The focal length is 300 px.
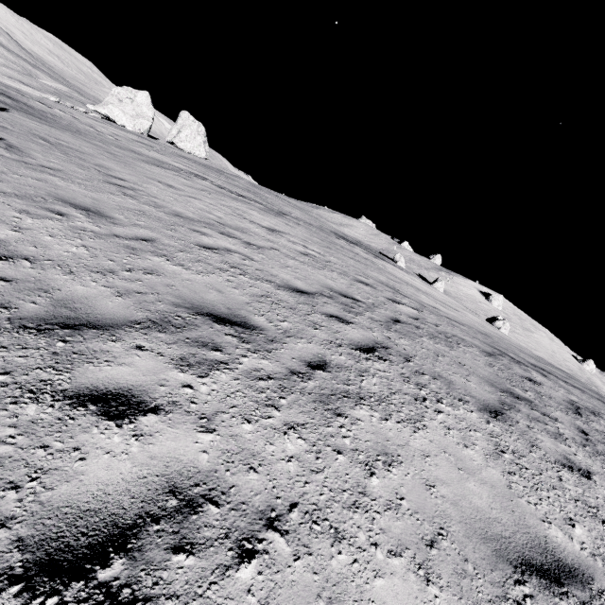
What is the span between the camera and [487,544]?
2578mm

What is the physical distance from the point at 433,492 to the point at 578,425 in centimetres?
549

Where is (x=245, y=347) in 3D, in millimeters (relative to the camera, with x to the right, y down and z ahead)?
(-719, 565, 3805)

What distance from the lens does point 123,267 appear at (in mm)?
4461

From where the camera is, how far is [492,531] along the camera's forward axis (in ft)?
8.92

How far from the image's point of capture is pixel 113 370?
2725mm

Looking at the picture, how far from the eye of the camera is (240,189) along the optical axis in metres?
18.5

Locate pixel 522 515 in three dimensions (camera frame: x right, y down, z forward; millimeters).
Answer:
(2208, 2142, 3039)

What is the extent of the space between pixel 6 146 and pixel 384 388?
10.3 metres

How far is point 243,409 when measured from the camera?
2881 mm

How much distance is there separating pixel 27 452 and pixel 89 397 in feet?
1.73

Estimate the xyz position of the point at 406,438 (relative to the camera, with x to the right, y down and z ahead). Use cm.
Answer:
(118, 153, 341)

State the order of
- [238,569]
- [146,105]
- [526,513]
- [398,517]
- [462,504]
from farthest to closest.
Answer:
[146,105]
[526,513]
[462,504]
[398,517]
[238,569]

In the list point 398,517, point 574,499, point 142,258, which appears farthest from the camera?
point 142,258

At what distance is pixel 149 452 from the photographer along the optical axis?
2.20 meters

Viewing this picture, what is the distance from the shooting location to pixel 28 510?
1662 millimetres

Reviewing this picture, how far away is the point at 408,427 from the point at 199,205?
9512mm

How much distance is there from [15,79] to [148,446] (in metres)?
72.0

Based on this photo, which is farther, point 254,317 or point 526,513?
point 254,317

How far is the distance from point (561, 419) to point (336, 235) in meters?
16.6

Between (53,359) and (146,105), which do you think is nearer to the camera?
(53,359)

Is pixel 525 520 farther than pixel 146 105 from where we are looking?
No

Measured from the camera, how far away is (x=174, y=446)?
230 cm
